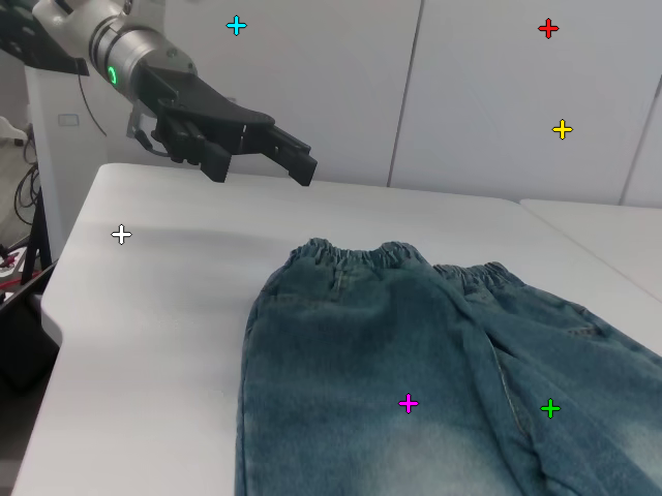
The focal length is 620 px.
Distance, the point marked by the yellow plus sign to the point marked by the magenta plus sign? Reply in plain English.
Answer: Approximately 0.650 meters.
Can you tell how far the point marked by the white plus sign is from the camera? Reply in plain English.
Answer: The point marked by the white plus sign sits about 0.642 meters away.
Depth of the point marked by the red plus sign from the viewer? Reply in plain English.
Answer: Close to 0.861 meters.
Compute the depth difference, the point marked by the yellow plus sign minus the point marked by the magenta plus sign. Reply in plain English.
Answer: The gap is 0.512 meters.
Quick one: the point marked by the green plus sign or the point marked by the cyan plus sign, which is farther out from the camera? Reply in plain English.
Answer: I think the point marked by the cyan plus sign.
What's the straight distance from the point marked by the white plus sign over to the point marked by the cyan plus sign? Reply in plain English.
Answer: I get 0.337 meters.
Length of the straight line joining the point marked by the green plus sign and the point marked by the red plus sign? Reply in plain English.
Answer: Looks like 0.624 meters.
